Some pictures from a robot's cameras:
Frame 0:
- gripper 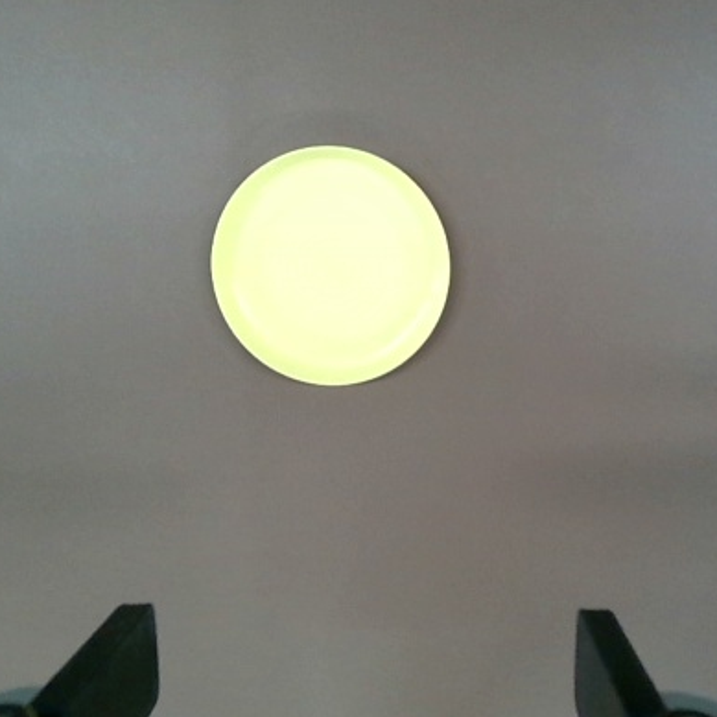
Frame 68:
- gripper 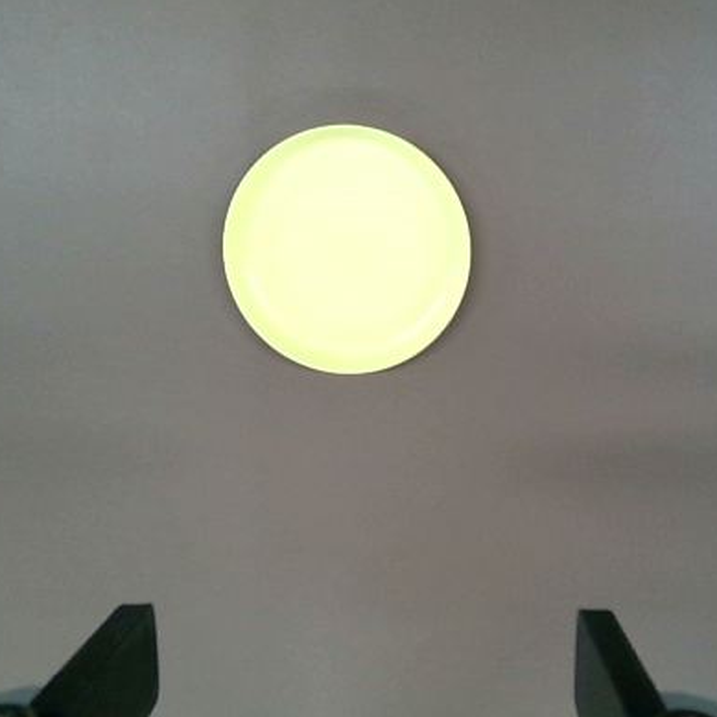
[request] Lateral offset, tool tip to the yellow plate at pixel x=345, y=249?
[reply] Left by 4 cm
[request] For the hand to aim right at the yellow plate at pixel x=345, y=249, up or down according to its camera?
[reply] Up
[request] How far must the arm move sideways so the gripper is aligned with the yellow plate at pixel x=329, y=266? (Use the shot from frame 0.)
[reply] Left by 6 cm
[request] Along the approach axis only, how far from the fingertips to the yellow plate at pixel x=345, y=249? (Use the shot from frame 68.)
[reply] 40 cm
